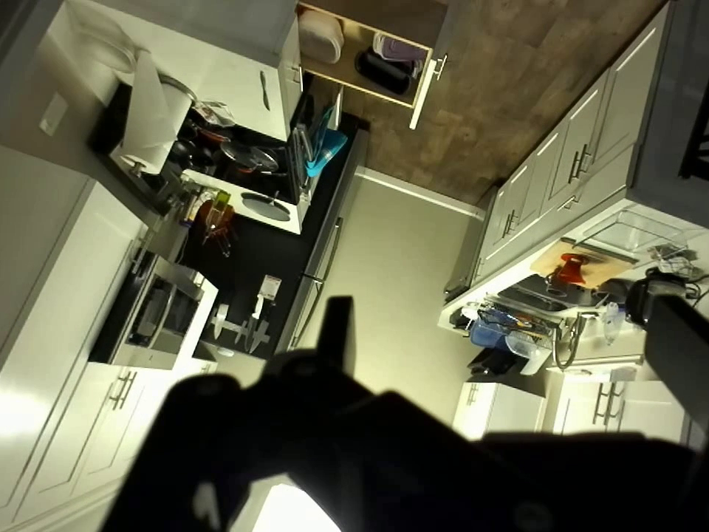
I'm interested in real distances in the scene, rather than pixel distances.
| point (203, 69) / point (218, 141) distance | 0.65 m |
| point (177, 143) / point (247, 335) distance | 1.54 m |
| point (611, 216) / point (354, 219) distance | 3.09 m |
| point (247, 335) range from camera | 3.81 m |
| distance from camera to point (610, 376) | 2.89 m |
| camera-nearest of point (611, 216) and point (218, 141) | point (611, 216) |
